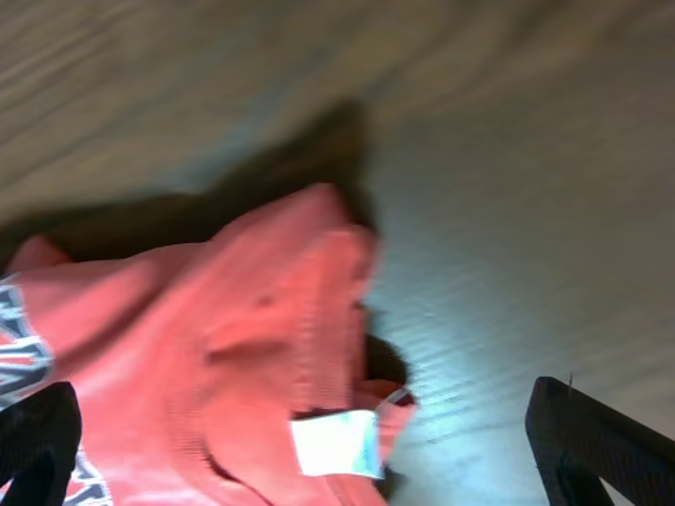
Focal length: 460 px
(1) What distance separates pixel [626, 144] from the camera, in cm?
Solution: 19.3 cm from the camera.
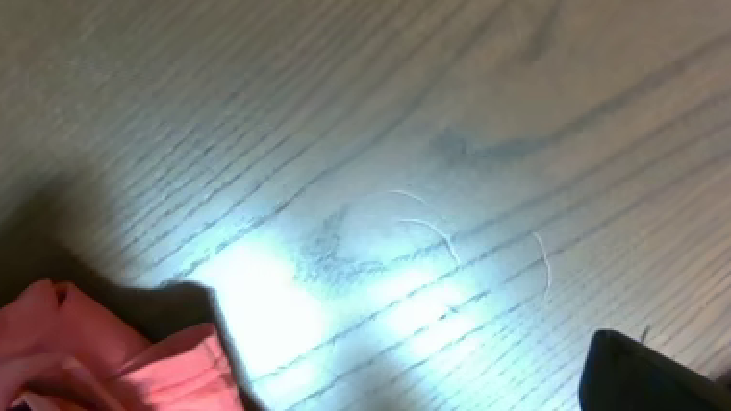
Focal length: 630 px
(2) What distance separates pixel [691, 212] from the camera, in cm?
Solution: 31.2 cm from the camera.
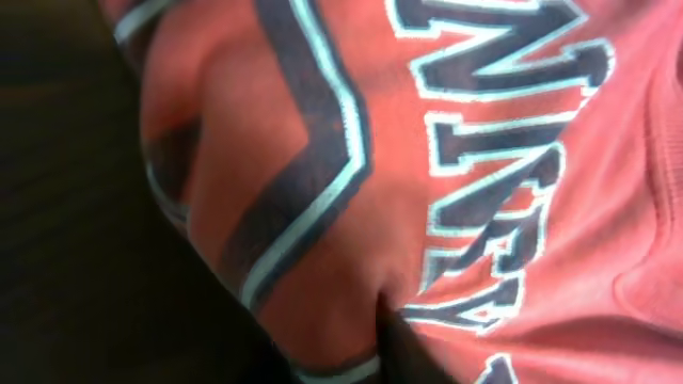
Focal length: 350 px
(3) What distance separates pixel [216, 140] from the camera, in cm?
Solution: 8.0 cm from the camera.
